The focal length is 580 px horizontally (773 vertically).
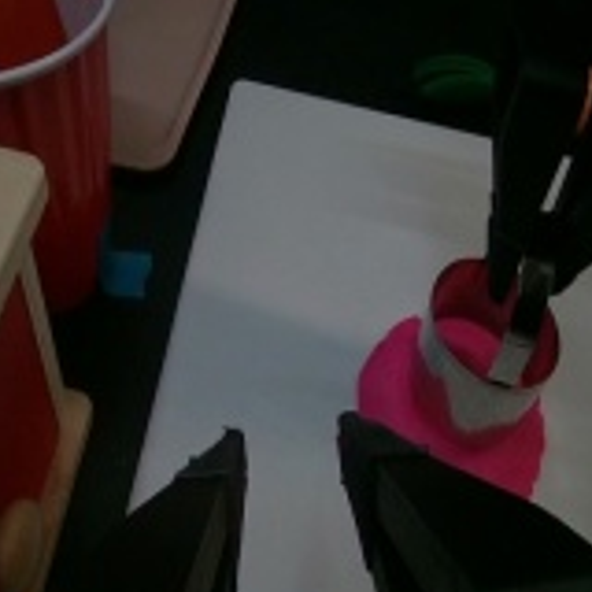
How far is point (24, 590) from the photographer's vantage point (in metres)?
0.168

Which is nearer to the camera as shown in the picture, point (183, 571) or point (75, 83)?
point (183, 571)

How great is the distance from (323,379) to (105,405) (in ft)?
0.320

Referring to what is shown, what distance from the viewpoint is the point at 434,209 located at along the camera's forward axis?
13.22 inches

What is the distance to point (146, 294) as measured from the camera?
0.280m

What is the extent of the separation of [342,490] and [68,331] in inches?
5.32

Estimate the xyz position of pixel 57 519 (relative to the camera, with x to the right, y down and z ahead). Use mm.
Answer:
(-90, 63, 212)

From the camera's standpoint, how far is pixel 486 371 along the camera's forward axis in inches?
8.23

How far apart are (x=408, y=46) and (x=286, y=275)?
7.67 inches

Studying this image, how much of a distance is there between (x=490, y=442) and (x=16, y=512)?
17.0 cm

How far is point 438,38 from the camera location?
431mm

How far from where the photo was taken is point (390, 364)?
253 mm

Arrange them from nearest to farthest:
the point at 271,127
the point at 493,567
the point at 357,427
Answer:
the point at 493,567 → the point at 357,427 → the point at 271,127

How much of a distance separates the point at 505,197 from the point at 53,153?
0.514 feet

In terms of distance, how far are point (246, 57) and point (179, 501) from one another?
0.325 metres

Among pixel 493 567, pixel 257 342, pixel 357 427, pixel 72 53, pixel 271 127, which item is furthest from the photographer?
pixel 271 127

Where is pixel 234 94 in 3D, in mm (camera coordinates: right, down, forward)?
(-38, -94, 367)

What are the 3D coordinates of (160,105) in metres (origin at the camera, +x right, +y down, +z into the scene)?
(-0.081, -0.086, 0.353)

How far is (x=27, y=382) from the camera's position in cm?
19.0

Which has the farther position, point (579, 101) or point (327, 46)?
point (327, 46)

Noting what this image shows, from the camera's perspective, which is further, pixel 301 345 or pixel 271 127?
pixel 271 127

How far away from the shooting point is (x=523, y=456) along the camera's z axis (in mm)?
231

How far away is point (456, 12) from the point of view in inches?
17.82
